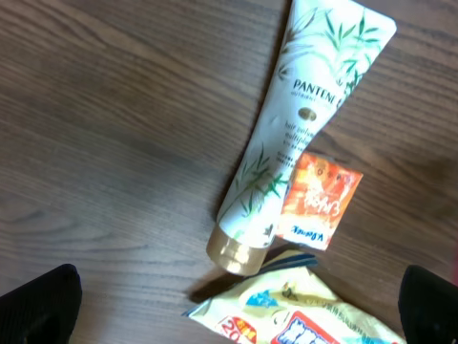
Query: As the camera sees it, are both 'the gripper isn't left of the Pantene tube' and 'the Pantene tube isn't right of the gripper' true?
Result: No.
Query: If the gripper moved a little to the left in this view, would it get closer to the Pantene tube?
Result: No.
